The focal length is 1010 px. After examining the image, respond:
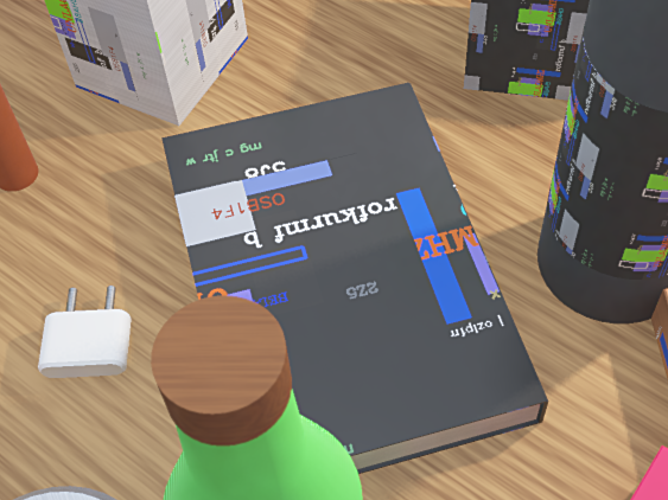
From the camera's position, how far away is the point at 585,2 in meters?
0.51

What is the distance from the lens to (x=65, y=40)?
561 millimetres

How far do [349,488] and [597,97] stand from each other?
0.612 feet

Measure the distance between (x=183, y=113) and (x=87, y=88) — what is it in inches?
2.46

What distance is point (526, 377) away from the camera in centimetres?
44.9

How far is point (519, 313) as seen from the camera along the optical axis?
1.622ft

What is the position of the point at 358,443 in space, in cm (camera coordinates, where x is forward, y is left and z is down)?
(43.5, -1.1, 8.4)

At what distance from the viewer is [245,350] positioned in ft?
0.74

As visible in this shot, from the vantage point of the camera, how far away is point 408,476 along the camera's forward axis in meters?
0.45

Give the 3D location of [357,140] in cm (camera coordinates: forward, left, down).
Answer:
(53.3, -1.3, -5.8)

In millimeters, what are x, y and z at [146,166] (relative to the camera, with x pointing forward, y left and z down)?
(559, 103, -46)

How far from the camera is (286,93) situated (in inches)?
23.07

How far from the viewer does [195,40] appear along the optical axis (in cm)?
55.5

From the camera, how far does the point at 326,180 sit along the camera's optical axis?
1.700 ft
